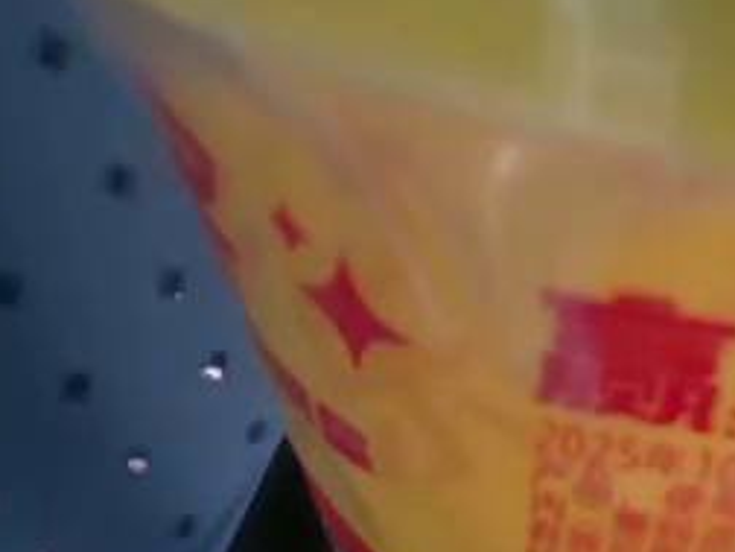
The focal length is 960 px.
Tell me the distance between the surface at (51, 202) and the surface at (10, 290).
1.4 cm.
Camera distance of the surface at (153, 305)?
16.9 cm.
i need the depth for the surface at (7, 287)
14.3 cm.
